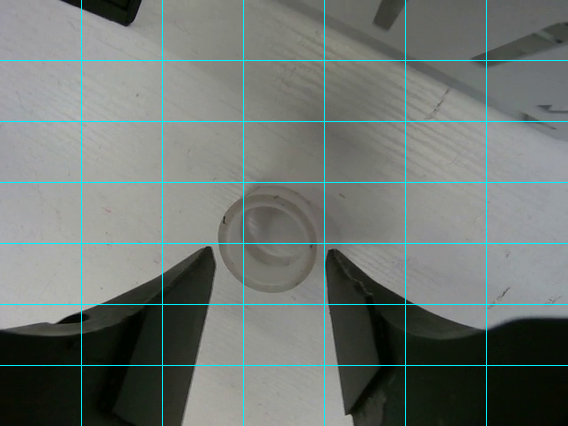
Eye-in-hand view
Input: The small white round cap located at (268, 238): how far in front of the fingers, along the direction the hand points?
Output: 2.8 centimeters
